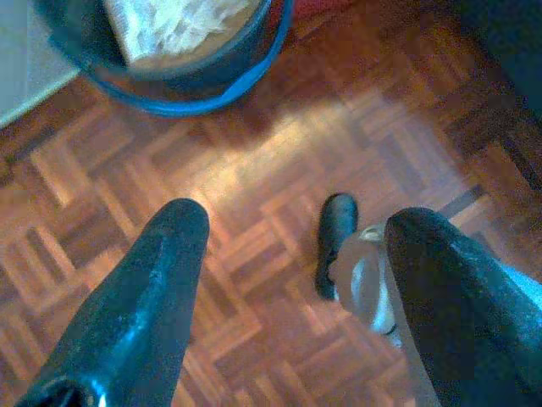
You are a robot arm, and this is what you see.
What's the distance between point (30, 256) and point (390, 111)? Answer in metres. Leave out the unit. 0.754
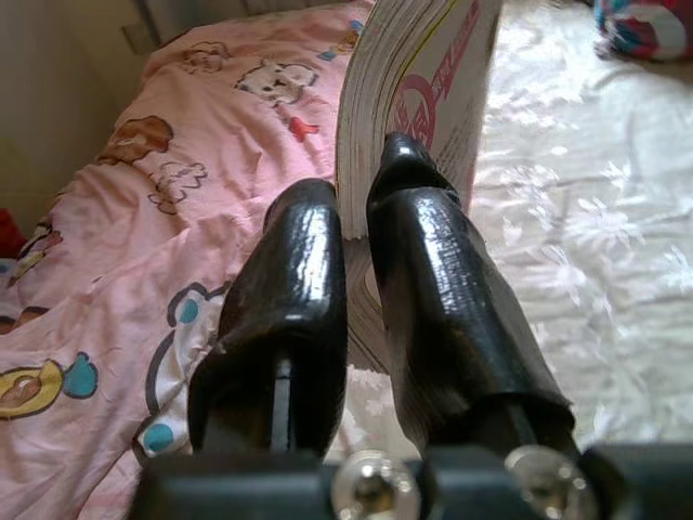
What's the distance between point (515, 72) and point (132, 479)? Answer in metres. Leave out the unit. 0.888
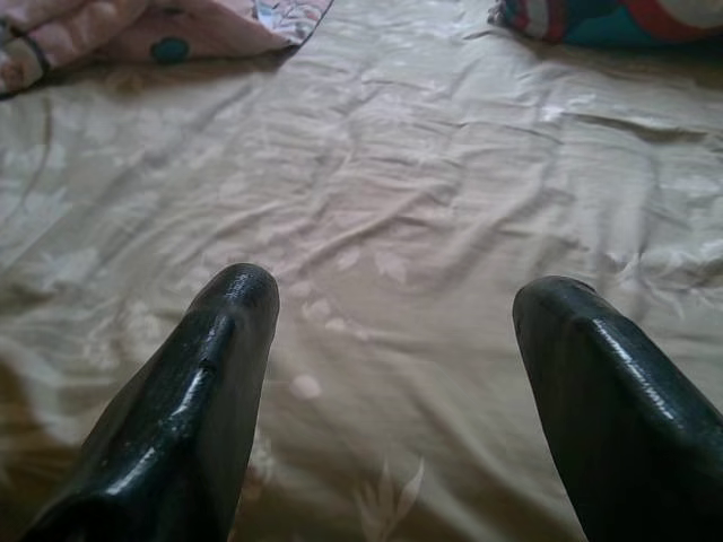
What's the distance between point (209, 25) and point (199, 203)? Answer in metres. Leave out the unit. 0.328
